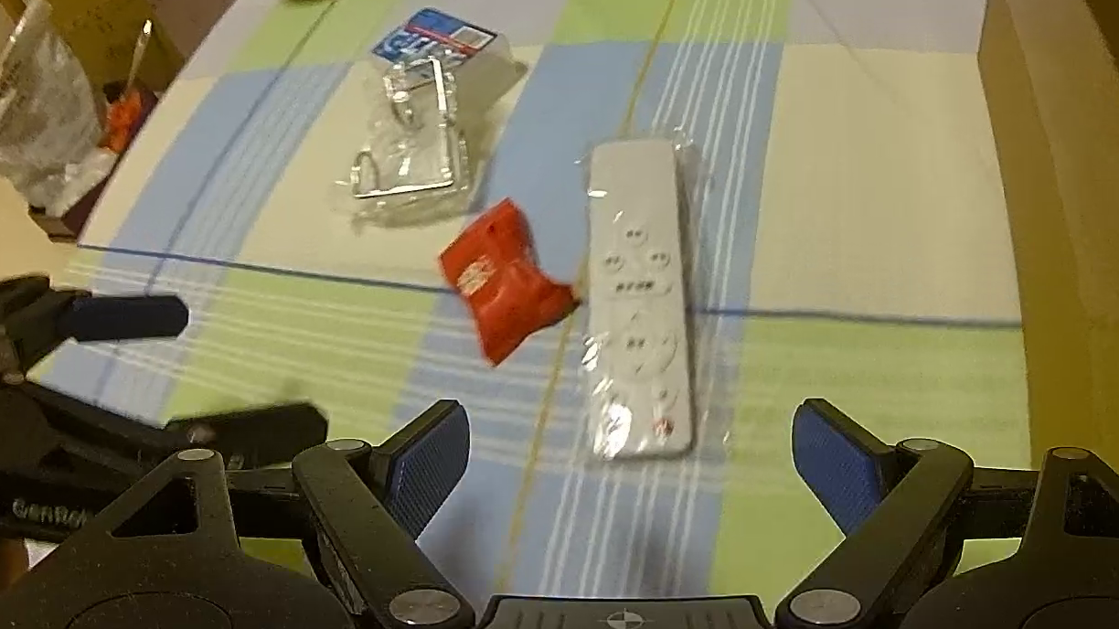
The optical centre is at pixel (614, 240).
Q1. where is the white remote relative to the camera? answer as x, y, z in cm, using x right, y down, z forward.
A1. 0.5, 4.5, 26.2

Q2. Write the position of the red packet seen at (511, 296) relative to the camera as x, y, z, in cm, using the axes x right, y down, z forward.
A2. -4.8, 2.2, 28.9

